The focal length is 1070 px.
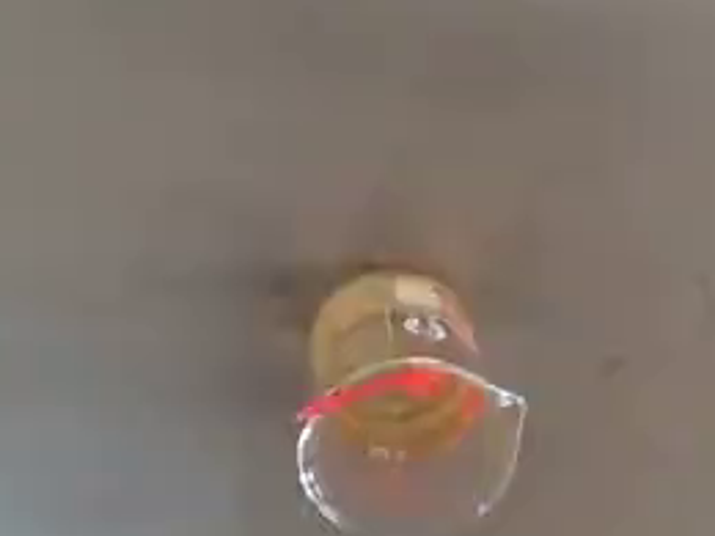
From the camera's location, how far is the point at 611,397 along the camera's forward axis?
475 millimetres

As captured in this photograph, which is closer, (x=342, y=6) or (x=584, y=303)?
(x=342, y=6)

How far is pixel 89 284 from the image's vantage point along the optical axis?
0.451m

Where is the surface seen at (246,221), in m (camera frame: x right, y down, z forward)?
(-0.045, -0.018, 0.442)

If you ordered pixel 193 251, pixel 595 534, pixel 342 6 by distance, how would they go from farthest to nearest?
pixel 595 534
pixel 193 251
pixel 342 6

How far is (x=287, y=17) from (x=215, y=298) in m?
0.120

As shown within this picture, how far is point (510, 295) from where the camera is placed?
0.455 meters

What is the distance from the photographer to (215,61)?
41.7 cm

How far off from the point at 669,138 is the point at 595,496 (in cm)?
17.5

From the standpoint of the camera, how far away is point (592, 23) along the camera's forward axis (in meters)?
0.412

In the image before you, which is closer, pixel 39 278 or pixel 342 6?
pixel 342 6

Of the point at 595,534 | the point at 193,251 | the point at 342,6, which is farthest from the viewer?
the point at 595,534

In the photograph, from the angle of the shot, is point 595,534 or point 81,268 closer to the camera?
point 81,268

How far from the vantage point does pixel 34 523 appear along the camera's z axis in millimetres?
495

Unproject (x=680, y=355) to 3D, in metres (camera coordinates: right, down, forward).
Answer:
(0.145, 0.040, 0.467)

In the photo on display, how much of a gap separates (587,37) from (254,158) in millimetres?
138

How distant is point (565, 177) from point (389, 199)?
7.3 cm

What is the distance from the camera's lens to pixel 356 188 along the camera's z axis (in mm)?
436

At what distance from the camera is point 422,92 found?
0.422 metres

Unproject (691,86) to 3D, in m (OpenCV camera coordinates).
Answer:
(0.133, -0.072, 0.421)

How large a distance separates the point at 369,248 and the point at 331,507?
0.116 metres

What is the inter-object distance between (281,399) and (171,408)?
48 mm

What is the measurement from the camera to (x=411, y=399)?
1.404 feet
